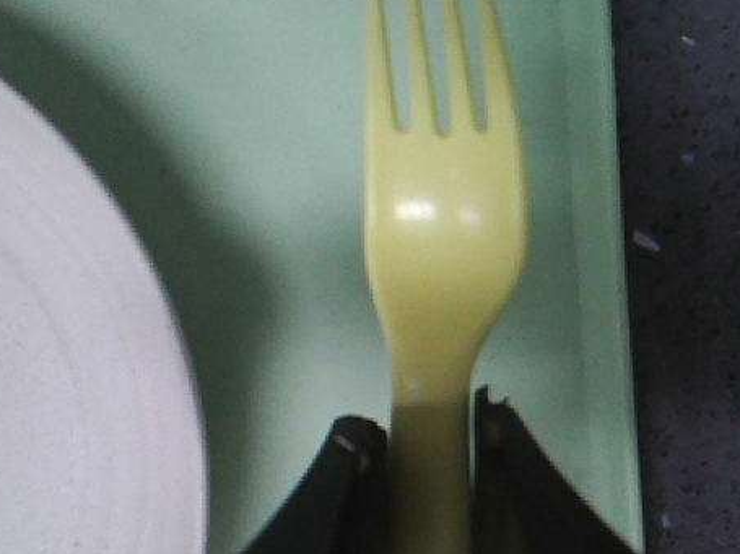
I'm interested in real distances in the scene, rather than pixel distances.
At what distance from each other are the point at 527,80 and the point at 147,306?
102mm

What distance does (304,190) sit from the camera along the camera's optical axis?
0.196 metres

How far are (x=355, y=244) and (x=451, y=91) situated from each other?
0.263ft

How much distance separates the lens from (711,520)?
195 mm

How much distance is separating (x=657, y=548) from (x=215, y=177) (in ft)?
0.465

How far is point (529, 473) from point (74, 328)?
143 mm

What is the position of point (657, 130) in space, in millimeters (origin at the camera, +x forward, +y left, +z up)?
(189, -69, 35)

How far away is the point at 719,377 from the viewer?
192 mm

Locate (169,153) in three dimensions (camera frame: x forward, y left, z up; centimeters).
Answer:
(19.8, 4.9, 3.0)

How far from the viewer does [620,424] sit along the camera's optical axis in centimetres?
18.9

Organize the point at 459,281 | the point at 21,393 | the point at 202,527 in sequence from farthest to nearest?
the point at 21,393
the point at 202,527
the point at 459,281

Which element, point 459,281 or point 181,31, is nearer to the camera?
point 459,281

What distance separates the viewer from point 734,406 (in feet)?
0.630

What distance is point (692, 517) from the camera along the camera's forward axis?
0.640 ft

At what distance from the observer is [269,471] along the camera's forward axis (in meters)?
0.203

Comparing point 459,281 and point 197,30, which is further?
point 197,30

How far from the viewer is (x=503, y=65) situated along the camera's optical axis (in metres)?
0.119

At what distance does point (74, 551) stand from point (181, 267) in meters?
0.076

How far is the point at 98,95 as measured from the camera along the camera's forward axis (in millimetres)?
199

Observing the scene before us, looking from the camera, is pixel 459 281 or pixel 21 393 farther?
pixel 21 393

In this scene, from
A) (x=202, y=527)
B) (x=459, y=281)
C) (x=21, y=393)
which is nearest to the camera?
(x=459, y=281)

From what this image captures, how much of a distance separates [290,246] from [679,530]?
0.118 metres

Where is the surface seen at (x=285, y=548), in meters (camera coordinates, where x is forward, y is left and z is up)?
(0.080, 0.008, -0.027)
